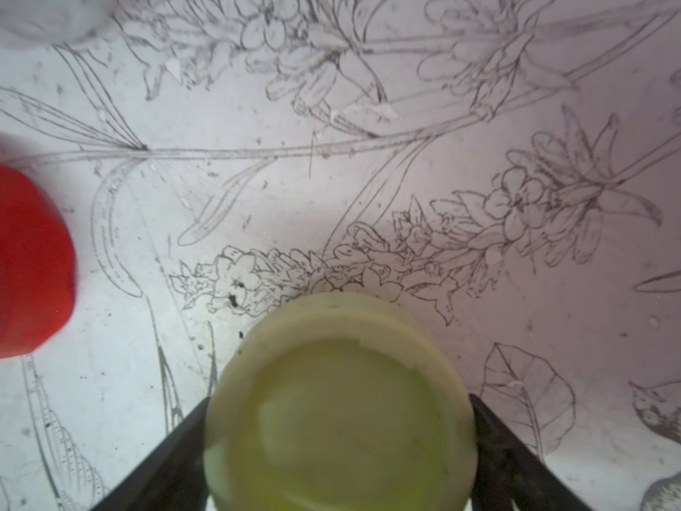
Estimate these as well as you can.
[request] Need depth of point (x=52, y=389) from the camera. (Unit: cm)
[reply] Roughly 12.0 centimeters
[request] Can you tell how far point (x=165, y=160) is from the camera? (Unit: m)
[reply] Roughly 0.102 meters
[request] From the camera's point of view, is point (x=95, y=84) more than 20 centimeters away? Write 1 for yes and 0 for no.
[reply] 0
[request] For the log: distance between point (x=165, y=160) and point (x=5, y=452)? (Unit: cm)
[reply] Roughly 14.4 centimeters
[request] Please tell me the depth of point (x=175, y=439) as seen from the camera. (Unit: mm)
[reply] Roughly 76 millimeters
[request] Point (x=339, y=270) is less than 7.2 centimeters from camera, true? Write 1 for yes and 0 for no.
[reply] 0
